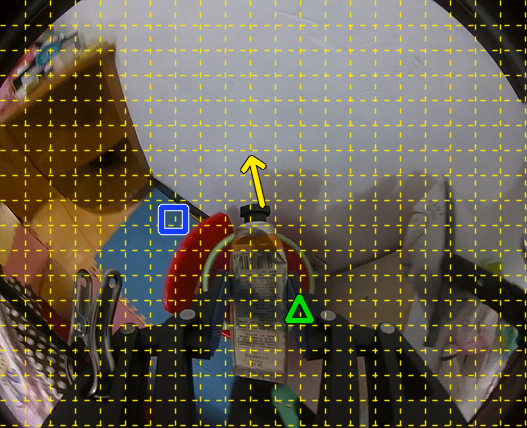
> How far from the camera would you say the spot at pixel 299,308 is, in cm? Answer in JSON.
{"estimate_cm": 9.2}
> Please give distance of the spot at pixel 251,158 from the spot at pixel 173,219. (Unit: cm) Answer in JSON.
{"estimate_cm": 66.9}
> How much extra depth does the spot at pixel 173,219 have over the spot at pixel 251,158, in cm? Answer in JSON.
{"estimate_cm": 51.7}
